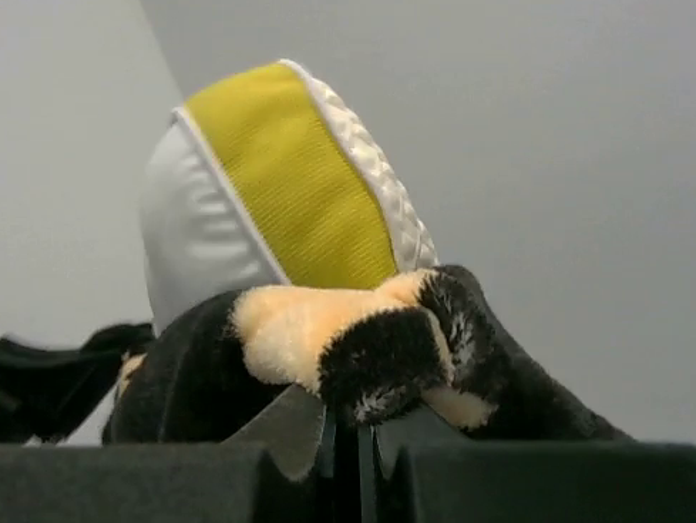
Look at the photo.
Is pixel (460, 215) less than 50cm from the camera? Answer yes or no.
no
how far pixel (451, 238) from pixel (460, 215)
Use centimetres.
around 3.5cm
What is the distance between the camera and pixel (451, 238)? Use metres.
around 0.708m
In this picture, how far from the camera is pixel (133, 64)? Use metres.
around 0.911m
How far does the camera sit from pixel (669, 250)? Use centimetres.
around 53.9cm
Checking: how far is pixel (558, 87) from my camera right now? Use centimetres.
around 54.8cm
